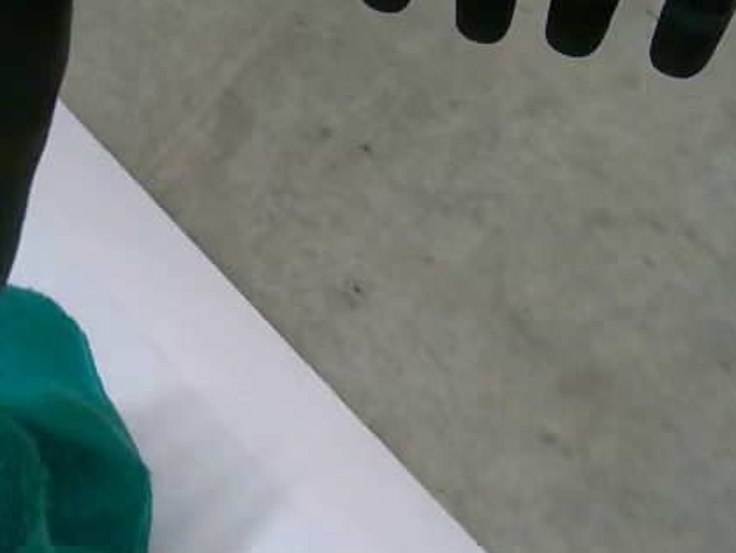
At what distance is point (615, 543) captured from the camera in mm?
568

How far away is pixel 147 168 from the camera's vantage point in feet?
2.058

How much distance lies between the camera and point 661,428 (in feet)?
1.806

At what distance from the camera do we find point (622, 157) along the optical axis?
53.6cm

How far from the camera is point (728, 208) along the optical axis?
52.3 centimetres

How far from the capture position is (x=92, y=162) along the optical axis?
0.586m

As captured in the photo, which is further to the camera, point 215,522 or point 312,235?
point 312,235

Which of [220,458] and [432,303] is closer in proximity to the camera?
[220,458]

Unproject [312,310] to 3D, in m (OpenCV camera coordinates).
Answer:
(-0.048, 0.030, 0.606)

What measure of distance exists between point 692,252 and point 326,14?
34.8cm

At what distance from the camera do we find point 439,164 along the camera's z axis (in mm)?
568

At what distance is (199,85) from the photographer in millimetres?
608

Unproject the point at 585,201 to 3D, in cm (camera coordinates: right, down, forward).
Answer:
(17.0, -5.8, 54.6)

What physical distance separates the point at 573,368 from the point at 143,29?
47.2cm

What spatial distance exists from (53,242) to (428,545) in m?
0.343

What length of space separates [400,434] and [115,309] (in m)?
0.275

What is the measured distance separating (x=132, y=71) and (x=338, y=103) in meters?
0.195

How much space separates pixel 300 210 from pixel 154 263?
13.5 centimetres

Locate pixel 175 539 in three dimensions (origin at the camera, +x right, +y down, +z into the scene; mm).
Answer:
(-92, 125, 325)

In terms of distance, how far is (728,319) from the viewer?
1.742 feet
